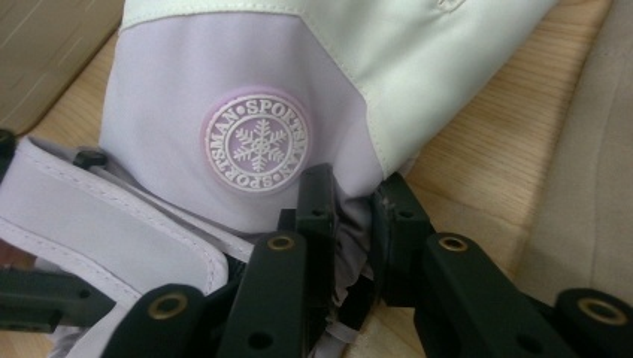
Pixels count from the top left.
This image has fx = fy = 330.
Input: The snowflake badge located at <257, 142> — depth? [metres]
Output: 0.087 metres
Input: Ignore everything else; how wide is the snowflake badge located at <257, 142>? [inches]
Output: 1.1 inches
